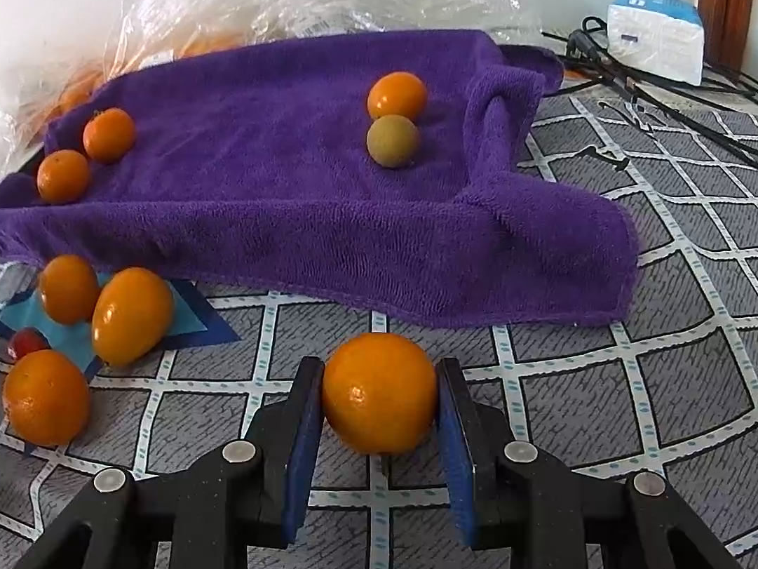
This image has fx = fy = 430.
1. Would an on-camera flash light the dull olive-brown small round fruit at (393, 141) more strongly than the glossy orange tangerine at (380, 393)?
No.
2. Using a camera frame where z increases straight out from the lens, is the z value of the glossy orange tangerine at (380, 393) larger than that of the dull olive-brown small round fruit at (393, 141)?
No.
